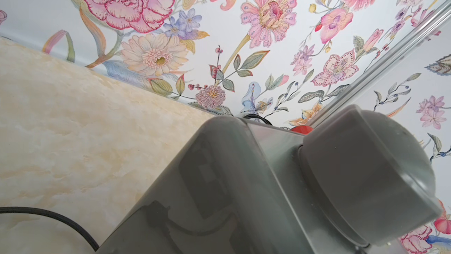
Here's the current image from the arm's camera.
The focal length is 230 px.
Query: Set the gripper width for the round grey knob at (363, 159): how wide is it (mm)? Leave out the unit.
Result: 60
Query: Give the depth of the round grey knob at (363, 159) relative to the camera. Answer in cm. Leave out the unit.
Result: 12.0
